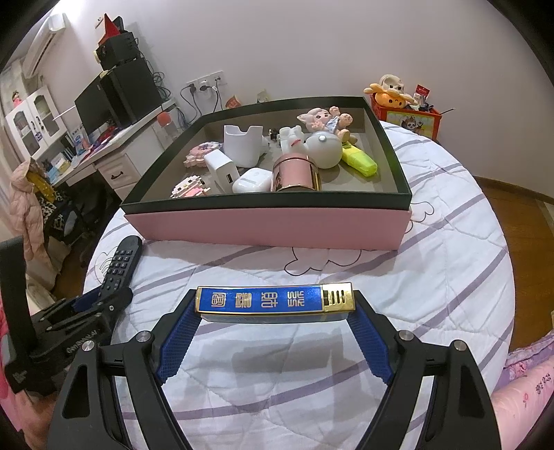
### Check whether the distance from the camera to the pink tin near <294, 173> is below 40 centimeters.
Yes

### Let me know the depth of the white charger near <222, 171>.
21.8 centimeters

### Please report the distance between the lens and the white holder near <241, 145>.
23.9 centimeters

### Identify the one closer to the camera: the yellow highlighter near <358, 159> or the pink-eared doll near <325, 121>.
The yellow highlighter

### In this image, is the remote near <119, 265> over 48 centimeters away from the camera?
No

